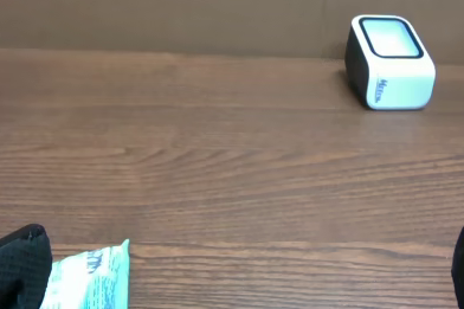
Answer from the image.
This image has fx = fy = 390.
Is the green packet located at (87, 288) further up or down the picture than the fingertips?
down
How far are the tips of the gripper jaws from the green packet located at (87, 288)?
179 millimeters
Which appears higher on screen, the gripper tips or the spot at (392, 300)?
the gripper tips
